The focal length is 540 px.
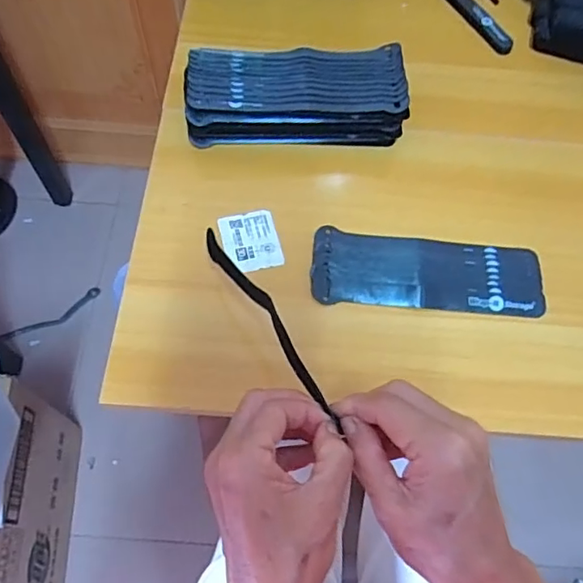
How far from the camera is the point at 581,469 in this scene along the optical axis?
894 millimetres

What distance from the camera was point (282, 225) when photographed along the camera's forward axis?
49.0 centimetres

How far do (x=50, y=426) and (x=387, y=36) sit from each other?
672 millimetres

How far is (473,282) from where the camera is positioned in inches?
18.65

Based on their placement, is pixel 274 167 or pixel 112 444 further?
pixel 112 444

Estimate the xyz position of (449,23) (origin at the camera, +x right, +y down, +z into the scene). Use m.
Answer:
(0.181, -0.306, 0.620)

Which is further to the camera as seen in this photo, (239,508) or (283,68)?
(283,68)

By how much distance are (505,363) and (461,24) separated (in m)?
0.399

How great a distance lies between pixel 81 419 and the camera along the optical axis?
879 millimetres

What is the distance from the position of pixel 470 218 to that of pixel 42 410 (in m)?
0.595

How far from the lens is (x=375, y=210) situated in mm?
508

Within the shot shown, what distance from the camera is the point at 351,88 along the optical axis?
50.7cm

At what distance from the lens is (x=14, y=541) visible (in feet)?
2.085

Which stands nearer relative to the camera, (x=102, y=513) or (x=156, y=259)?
(x=156, y=259)

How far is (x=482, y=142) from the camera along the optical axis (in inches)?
21.97

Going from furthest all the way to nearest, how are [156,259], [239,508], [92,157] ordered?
[92,157] > [156,259] > [239,508]

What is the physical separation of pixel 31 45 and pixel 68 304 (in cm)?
43.7

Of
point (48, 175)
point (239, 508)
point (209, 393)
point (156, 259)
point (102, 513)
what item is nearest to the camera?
point (239, 508)

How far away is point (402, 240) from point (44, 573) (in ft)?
2.123

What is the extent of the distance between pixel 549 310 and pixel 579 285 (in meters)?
0.039

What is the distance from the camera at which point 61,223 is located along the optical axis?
1.069 meters

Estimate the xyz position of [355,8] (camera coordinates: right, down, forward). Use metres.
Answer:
(0.075, -0.334, 0.641)

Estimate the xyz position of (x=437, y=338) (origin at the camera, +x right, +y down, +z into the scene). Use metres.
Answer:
(0.121, 0.039, 0.448)
